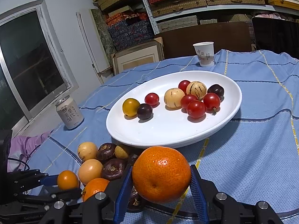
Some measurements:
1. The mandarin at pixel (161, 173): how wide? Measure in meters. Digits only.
0.046
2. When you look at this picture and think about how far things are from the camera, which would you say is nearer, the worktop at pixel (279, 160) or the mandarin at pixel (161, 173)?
mandarin
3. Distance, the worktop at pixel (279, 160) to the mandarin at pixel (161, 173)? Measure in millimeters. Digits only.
153
